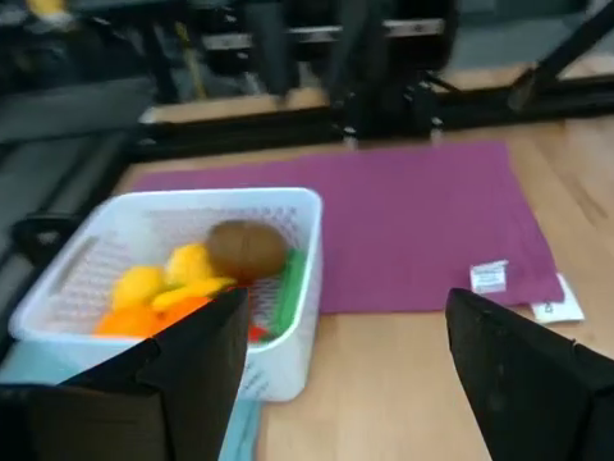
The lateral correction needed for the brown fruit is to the left.
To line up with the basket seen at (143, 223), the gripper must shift left.
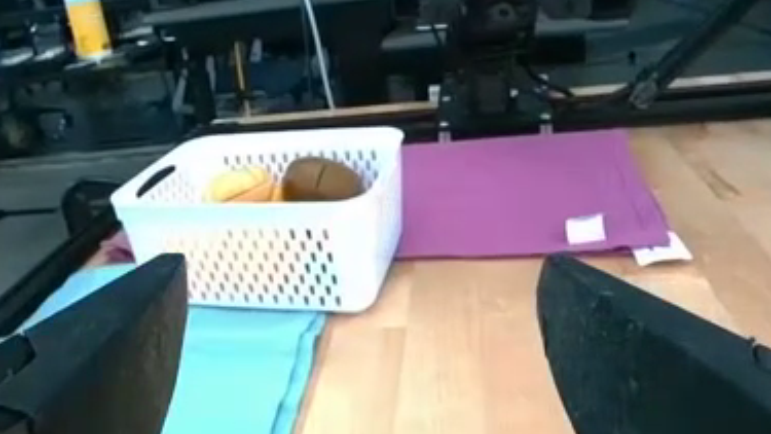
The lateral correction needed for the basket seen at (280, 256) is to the left.
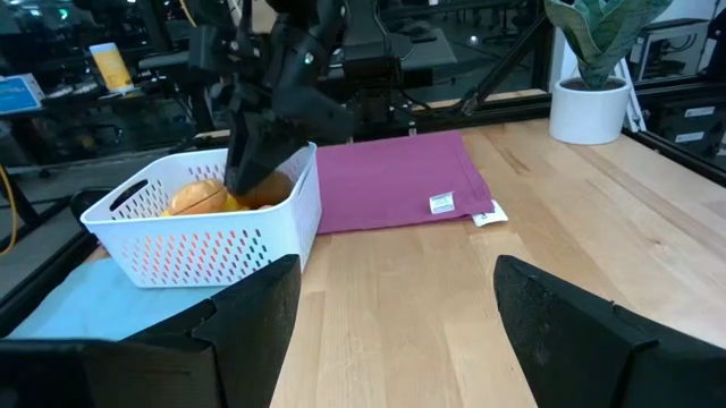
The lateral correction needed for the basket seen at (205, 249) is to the left.
